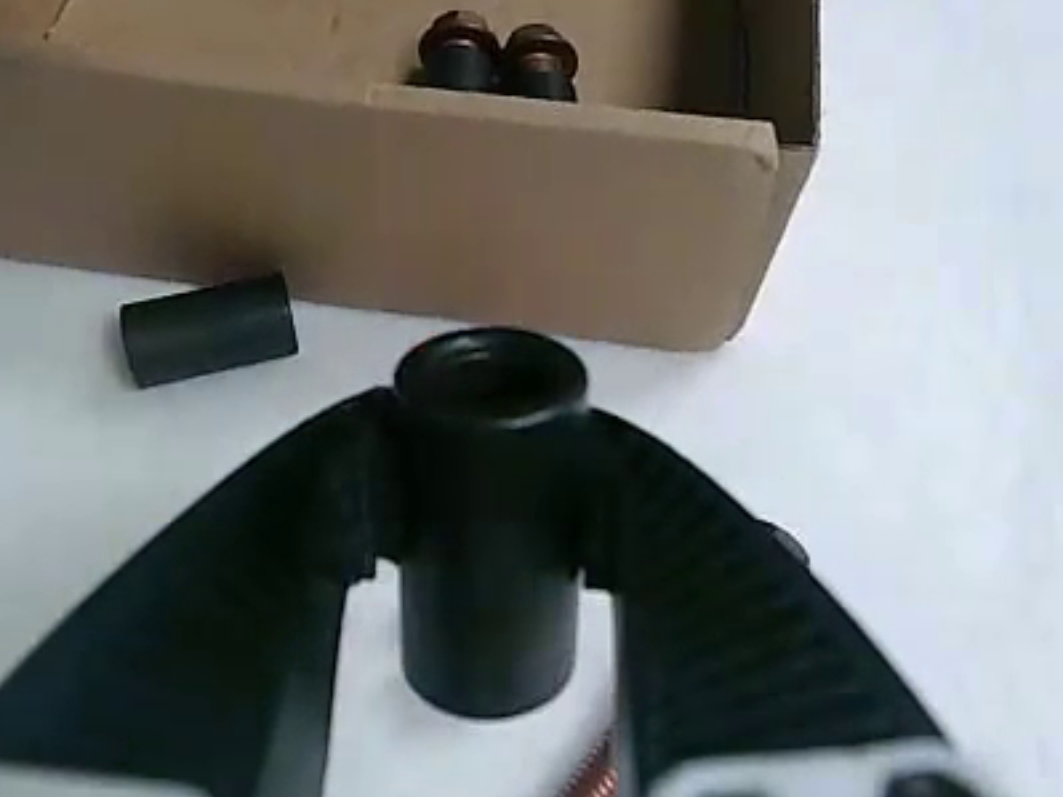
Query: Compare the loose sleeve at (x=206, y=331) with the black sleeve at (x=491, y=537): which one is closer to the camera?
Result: black sleeve
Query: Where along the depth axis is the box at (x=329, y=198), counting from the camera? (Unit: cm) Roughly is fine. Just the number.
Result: 24
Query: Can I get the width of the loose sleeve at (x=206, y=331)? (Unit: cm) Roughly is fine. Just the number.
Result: 2
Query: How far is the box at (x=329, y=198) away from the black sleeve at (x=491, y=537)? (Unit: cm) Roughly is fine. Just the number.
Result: 13
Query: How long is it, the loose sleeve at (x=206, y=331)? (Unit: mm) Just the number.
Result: 33
